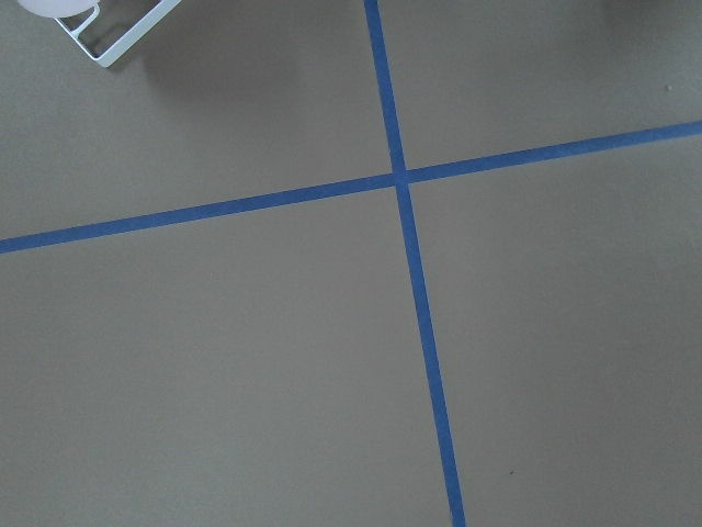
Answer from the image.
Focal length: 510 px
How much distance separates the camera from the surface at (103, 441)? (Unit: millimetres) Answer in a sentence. The camera sees the surface at (103, 441) at a depth of 379 mm.
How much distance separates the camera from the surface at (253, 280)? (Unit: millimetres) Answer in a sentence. The camera sees the surface at (253, 280) at a depth of 378 mm.
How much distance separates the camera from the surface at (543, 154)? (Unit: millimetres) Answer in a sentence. The camera sees the surface at (543, 154) at a depth of 374 mm.
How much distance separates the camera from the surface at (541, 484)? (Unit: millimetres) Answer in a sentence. The camera sees the surface at (541, 484) at a depth of 375 mm.
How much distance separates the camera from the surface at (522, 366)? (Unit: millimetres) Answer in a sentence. The camera sees the surface at (522, 366) at a depth of 375 mm.
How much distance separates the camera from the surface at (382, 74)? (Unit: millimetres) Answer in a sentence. The camera sees the surface at (382, 74) at a depth of 376 mm.
